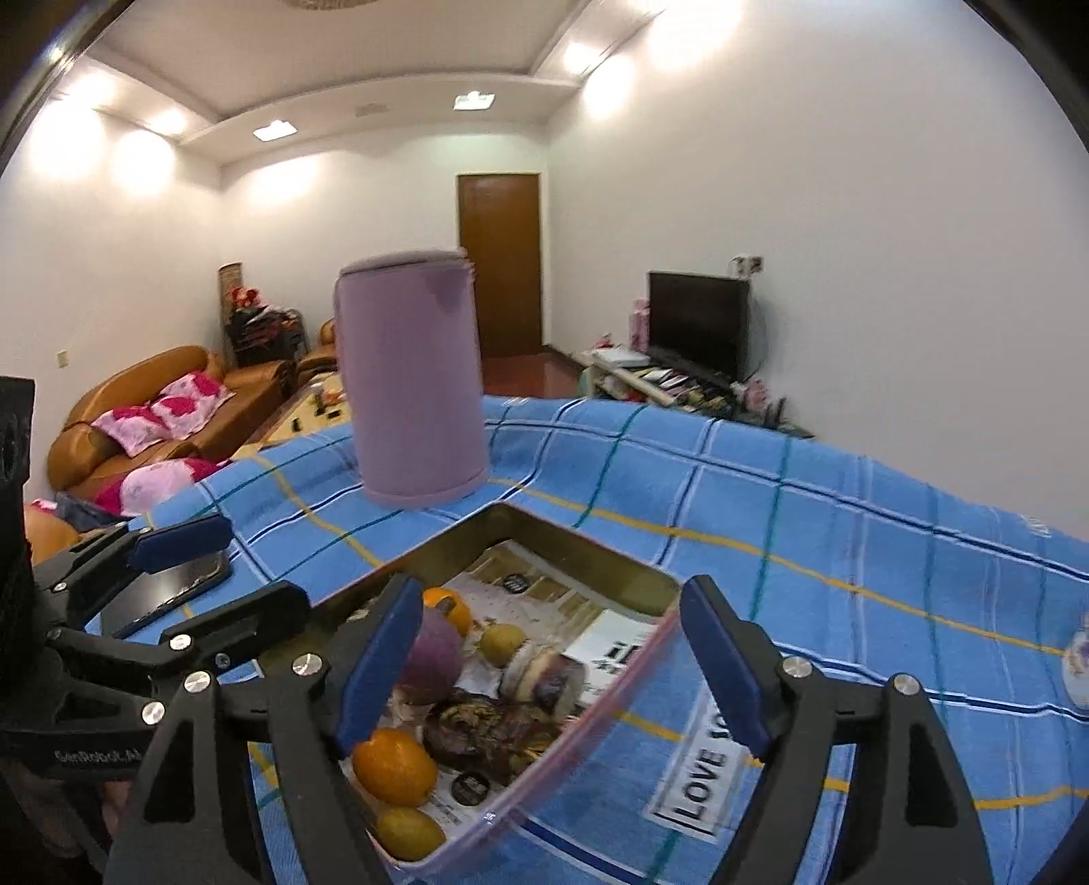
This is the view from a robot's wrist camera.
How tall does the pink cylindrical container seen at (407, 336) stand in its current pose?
20.7 centimeters.
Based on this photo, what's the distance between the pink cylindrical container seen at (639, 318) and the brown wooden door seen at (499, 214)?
247.4 centimeters.
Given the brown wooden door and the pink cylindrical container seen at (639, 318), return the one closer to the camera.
The pink cylindrical container.
